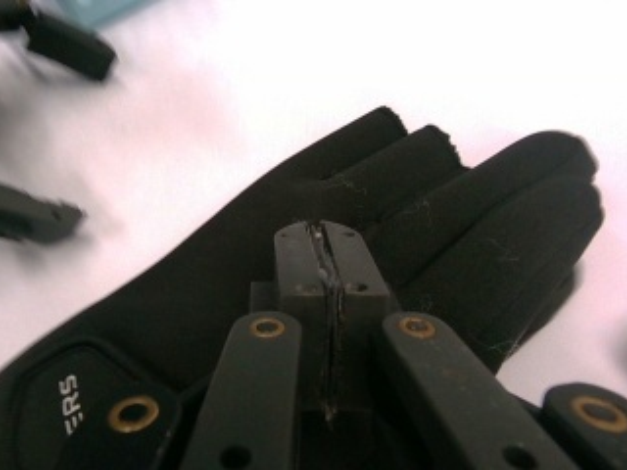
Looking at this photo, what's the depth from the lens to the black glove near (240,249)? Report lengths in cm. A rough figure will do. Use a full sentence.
Seen from the camera, the black glove near (240,249) lies at a depth of 16 cm.
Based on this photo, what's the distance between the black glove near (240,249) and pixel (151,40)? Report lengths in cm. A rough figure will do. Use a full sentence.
In the real scene, the black glove near (240,249) and pixel (151,40) are separated by 14 cm, point to point.
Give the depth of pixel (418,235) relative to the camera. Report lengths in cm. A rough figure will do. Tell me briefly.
Pixel (418,235) appears at a camera distance of 15 cm.
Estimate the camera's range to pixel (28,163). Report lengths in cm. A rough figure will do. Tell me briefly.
Pixel (28,163) appears at a camera distance of 19 cm.
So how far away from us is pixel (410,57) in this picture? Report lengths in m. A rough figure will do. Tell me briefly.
In camera coordinates, pixel (410,57) has a depth of 0.21 m.
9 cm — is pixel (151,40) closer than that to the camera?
No
